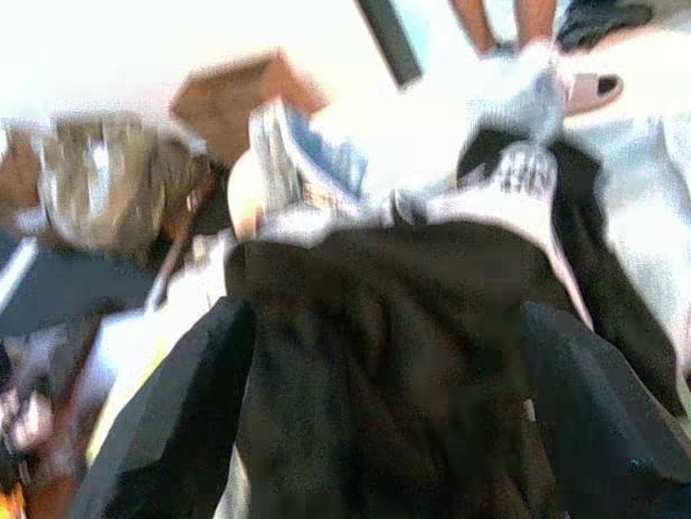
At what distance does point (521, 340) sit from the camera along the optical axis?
0.114 metres

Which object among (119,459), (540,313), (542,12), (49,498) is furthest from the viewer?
(542,12)

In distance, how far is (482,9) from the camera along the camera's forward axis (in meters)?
1.216

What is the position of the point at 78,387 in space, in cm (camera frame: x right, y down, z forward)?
(-29.4, 14.1, 49.6)

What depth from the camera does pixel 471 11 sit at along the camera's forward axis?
1.207 m

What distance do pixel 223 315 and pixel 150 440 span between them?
0.027 meters

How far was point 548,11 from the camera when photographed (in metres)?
1.099

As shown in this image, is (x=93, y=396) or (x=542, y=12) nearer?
(x=93, y=396)

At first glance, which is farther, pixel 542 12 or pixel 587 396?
pixel 542 12

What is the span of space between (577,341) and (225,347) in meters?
0.064

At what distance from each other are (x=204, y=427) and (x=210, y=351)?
0.013m

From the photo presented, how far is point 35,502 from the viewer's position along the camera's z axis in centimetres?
44.4

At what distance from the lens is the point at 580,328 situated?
0.289ft

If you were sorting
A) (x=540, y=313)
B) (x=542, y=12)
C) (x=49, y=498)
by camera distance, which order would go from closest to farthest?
(x=540, y=313) < (x=49, y=498) < (x=542, y=12)

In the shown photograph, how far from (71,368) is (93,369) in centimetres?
2.7

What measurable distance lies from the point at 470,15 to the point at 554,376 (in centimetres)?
134.6

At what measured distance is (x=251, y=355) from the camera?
99 mm

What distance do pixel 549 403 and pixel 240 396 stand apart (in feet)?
0.205

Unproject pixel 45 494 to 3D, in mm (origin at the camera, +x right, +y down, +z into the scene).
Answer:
(-295, 231, 443)

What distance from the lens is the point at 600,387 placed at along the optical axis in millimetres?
74

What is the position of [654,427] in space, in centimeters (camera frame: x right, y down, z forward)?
(4.6, 2.5, 6.7)

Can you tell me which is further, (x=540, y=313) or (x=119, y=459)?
(x=540, y=313)

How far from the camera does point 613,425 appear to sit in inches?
2.77
